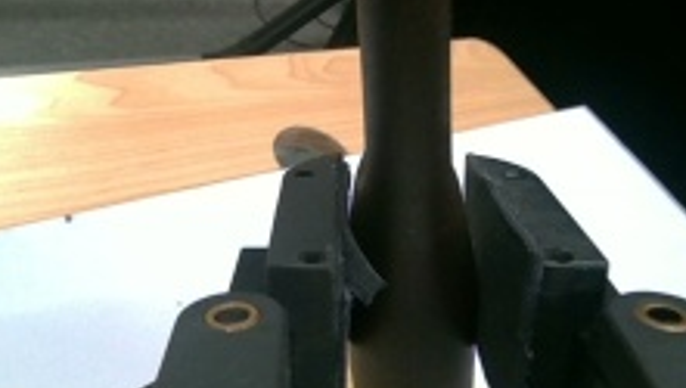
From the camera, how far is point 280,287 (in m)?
0.079

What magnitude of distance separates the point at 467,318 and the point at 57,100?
0.951 ft

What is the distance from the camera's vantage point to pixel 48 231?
0.260 meters

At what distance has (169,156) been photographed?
0.338m

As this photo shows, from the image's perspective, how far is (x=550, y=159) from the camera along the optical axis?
451 mm

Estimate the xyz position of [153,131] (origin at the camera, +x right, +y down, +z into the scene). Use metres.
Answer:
(-0.097, -0.032, 0.344)

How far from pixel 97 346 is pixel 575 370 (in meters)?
0.198

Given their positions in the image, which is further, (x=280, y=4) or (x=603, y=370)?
(x=280, y=4)

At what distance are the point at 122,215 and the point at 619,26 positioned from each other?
1.093m

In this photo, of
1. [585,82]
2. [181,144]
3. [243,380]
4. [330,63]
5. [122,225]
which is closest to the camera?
[243,380]

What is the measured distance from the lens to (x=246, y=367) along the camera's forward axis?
0.211 ft

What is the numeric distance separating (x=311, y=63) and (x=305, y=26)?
4.085ft

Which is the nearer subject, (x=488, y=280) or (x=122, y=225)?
(x=488, y=280)

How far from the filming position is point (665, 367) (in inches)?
2.54

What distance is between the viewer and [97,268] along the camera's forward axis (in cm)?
25.9

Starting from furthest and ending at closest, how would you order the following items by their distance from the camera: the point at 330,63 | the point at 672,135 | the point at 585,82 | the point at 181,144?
the point at 585,82, the point at 672,135, the point at 330,63, the point at 181,144

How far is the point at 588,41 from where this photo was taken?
1.213 metres

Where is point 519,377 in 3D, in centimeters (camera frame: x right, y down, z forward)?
(2.2, 2.3, 8.3)

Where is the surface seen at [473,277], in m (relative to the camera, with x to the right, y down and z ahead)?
(0.019, 0.012, 0.098)

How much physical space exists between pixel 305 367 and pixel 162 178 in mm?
260

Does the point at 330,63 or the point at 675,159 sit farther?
the point at 675,159

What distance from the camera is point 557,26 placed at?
1.253 meters
